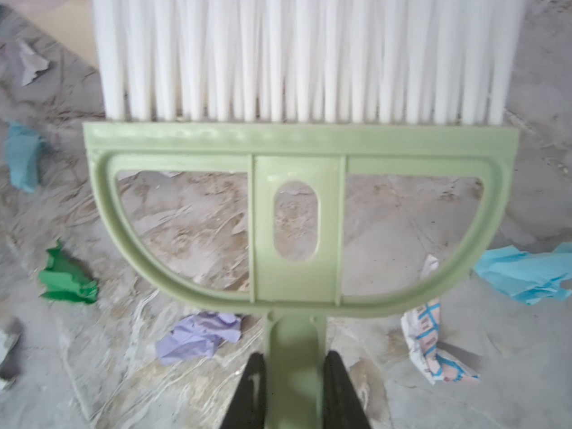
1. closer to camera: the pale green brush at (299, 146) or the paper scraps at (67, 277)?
The pale green brush is nearer the lens.
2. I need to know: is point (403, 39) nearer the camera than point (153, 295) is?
yes
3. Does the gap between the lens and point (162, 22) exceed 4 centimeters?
yes
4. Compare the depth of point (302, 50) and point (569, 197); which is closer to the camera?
It's point (302, 50).
